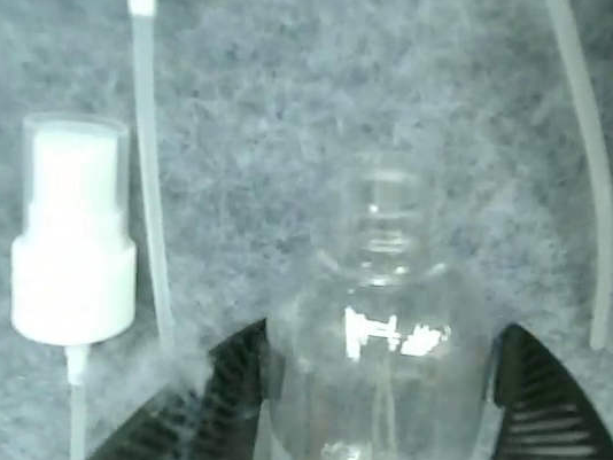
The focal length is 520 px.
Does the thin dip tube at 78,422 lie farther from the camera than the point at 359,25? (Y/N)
Y

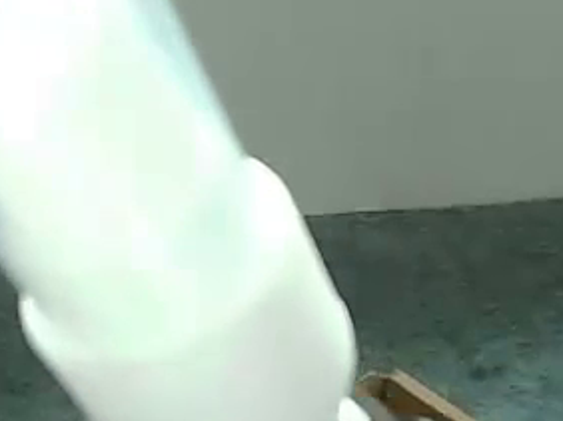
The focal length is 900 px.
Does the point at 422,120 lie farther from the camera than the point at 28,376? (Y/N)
Y

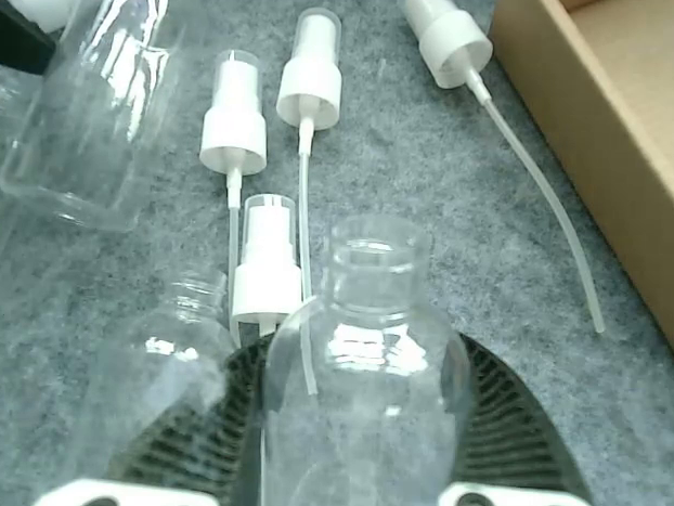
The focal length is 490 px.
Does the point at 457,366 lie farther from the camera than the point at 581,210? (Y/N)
N

